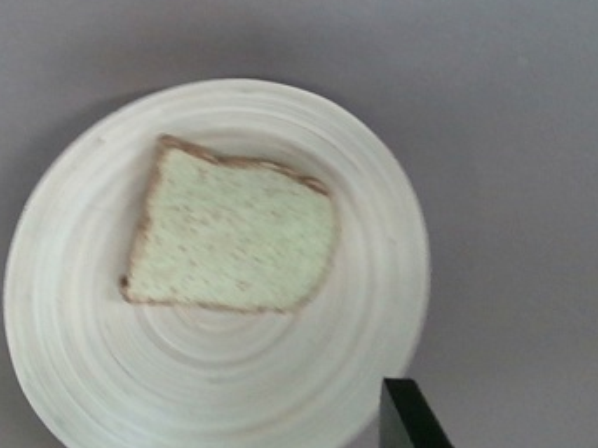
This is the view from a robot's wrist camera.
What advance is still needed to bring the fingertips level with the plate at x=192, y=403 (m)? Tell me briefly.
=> About 0.324 metres.
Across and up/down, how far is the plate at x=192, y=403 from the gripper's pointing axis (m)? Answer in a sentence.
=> Move the gripper 0.013 metres to the left and 0.145 metres down.
